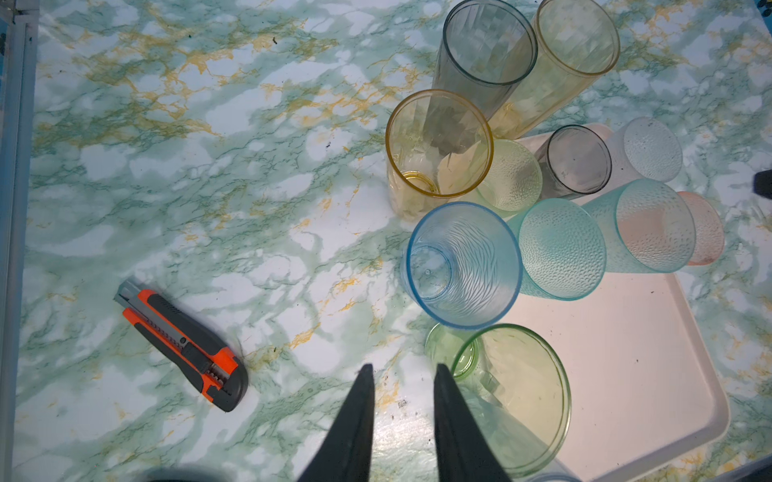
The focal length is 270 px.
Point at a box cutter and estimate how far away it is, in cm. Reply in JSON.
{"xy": [205, 358], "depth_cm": 26.1}
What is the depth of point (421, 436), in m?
0.287
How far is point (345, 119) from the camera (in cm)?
35.0
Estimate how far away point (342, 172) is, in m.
0.335
